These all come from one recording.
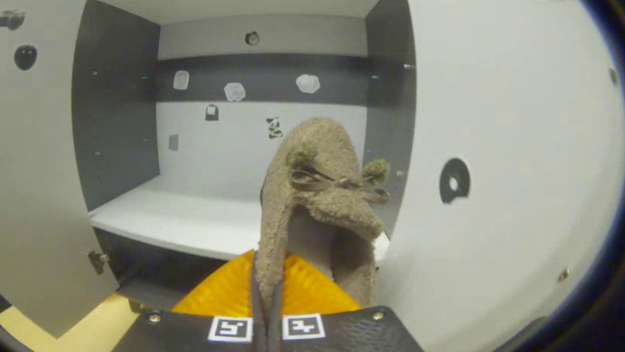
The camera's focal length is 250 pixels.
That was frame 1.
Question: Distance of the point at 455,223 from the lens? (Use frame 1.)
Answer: 7.4 inches

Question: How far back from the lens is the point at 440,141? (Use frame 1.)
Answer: 8.5 inches

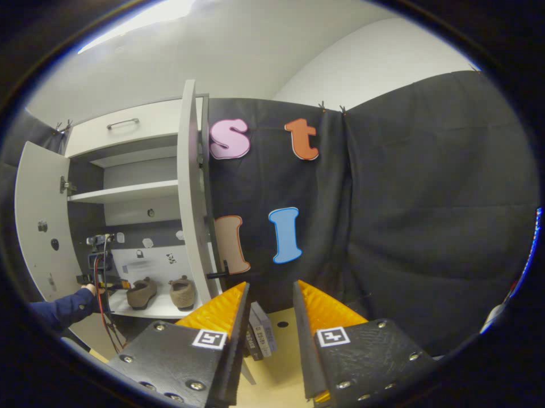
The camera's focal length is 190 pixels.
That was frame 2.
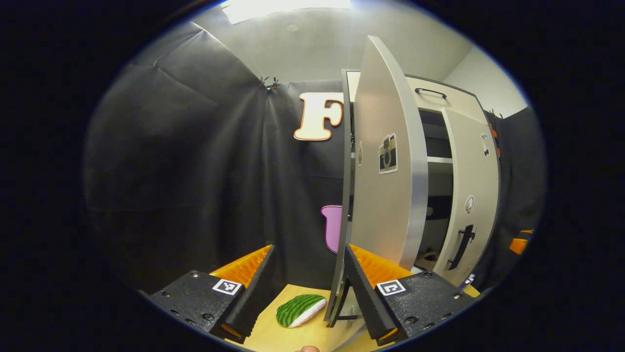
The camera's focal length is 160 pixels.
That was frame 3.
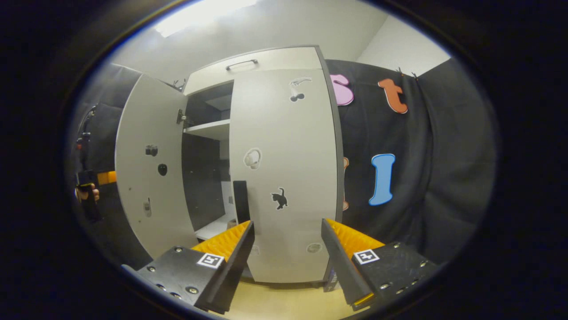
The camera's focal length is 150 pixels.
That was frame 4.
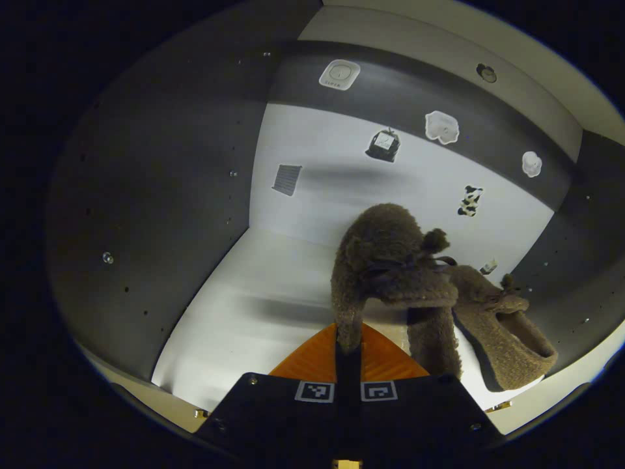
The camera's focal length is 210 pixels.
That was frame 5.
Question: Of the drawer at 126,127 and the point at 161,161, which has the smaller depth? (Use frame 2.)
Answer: The drawer at 126,127

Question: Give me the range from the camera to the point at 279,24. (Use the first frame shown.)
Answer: 17.1 inches

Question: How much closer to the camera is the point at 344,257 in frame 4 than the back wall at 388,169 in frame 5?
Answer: 5.6 inches

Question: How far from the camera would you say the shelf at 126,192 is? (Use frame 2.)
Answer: 16.7 inches

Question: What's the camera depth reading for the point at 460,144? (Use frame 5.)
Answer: 6.9 inches

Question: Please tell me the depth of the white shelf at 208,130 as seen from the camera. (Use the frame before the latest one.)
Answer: 17.8 inches

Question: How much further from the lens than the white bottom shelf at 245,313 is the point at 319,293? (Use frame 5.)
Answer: 1.5 inches

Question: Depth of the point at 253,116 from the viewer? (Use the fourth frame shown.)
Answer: 13.6 inches

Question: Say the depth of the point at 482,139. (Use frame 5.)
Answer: 6.3 inches

